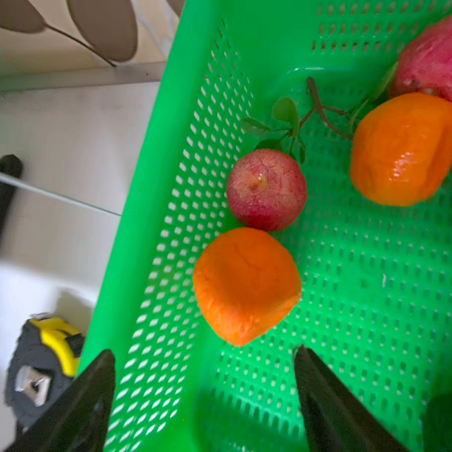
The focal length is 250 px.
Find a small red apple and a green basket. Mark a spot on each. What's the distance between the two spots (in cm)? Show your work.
Small red apple: pixel (265, 189), depth ≈ 15.9 cm
Green basket: pixel (383, 313), depth ≈ 16.8 cm
Offset across the image ≈ 11.0 cm
Depth offset = 16.8 − 15.9 = 0.9 cm
Straight-line distance = √(offset across the image² + depth offset²) = √(11.0² + 0.9²) = 11.0 cm
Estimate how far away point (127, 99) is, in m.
0.270
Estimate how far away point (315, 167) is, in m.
0.196
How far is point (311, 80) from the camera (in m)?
0.207
